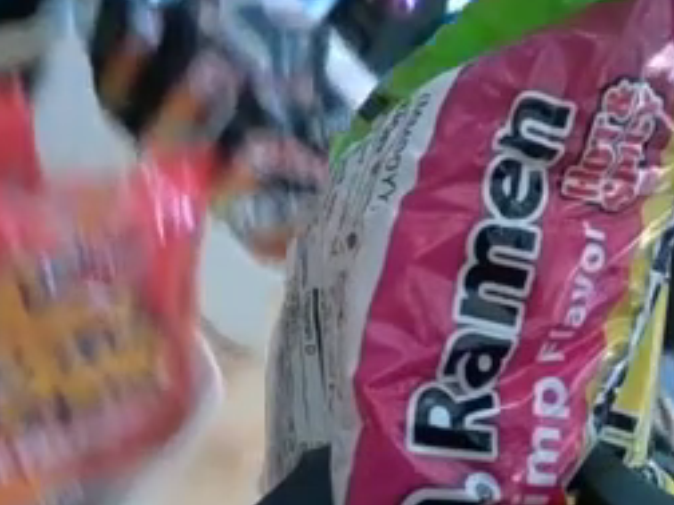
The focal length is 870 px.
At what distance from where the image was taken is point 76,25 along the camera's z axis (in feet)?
1.412

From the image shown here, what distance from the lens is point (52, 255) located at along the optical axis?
0.235 metres

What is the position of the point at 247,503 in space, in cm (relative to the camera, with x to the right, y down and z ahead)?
(-4.5, 12.6, 42.4)

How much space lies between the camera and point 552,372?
0.089 m

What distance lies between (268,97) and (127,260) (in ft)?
0.694

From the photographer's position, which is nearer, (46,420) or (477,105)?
(477,105)

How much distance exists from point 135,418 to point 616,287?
230 mm

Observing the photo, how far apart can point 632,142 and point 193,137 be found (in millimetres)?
372

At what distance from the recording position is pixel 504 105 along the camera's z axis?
0.310 feet

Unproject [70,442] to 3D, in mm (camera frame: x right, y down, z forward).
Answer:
(-81, 59, 264)

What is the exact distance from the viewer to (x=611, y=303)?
3.65 inches

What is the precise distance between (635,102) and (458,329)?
0.032 metres

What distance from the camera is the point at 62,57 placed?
0.436 metres

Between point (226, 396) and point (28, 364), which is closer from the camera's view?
point (28, 364)

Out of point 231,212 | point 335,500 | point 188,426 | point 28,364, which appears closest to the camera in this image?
point 335,500

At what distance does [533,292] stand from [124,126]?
1.278ft

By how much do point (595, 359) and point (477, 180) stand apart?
0.076ft

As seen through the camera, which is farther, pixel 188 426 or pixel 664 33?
pixel 188 426

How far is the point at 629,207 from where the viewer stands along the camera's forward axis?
0.094 meters

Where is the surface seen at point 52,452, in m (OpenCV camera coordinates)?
(-0.085, 0.060, 0.259)

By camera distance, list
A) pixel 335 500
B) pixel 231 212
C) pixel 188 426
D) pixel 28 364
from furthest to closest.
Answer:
pixel 231 212
pixel 188 426
pixel 28 364
pixel 335 500

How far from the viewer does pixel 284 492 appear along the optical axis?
90 mm

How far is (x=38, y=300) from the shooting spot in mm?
235
